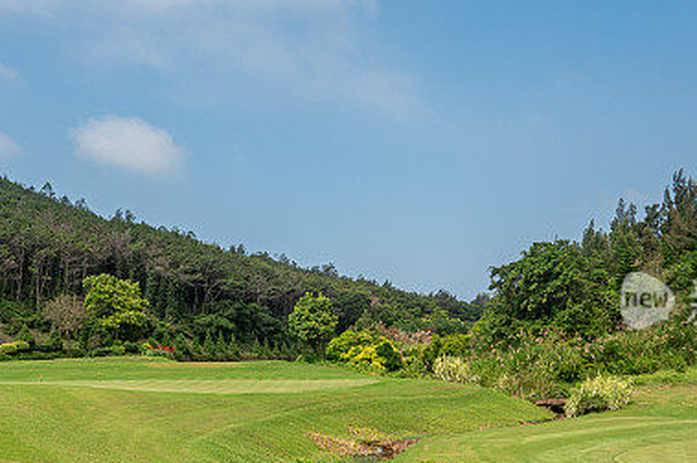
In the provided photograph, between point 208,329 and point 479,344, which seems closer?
point 479,344

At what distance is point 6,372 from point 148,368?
8.89 meters

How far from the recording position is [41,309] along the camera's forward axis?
75930 millimetres

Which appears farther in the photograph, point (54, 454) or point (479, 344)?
point (479, 344)

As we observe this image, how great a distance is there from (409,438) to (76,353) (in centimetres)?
4087

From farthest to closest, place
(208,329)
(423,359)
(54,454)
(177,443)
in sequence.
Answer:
(208,329) → (423,359) → (177,443) → (54,454)

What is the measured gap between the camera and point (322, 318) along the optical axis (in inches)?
3012

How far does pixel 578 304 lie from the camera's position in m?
46.5

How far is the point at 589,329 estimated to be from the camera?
44913mm

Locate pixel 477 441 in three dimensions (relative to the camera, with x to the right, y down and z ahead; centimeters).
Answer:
(417, 697, 2323)

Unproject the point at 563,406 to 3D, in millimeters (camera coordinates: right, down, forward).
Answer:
(10231, 8558, 34521)

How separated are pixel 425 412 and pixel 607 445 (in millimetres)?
10761

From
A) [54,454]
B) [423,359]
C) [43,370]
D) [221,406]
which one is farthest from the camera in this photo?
[423,359]

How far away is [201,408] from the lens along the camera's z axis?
84.3ft

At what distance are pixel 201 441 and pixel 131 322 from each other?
50.1 m

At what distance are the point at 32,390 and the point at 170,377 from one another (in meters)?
15.7

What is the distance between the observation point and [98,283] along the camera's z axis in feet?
225

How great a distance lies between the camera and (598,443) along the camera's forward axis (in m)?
21.2

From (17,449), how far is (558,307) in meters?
37.7

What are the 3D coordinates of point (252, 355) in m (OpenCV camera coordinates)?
(-10.57, 13.69, 76.11)

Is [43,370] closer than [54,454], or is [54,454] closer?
[54,454]

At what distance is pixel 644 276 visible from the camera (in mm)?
60715

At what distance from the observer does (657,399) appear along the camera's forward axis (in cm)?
3320
